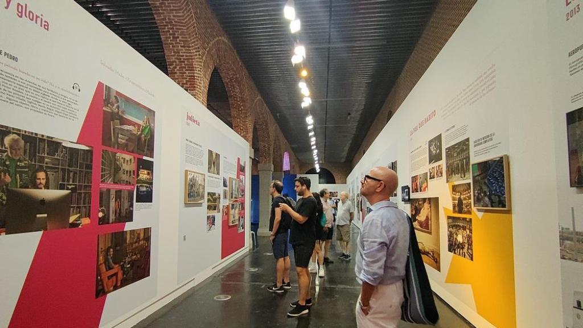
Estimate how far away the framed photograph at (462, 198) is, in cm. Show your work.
Edge pixels: (460, 183), (462, 214)
Physical size ≈ 32.9 cm
Size in pixels = √((462 - 460)² + (214 - 183)²) = 31 px
Focal length ≈ 330 px
Distance from the camera = focal length · physical size / size in pixels = 330 · 32.9 / 31 = 350.2 cm
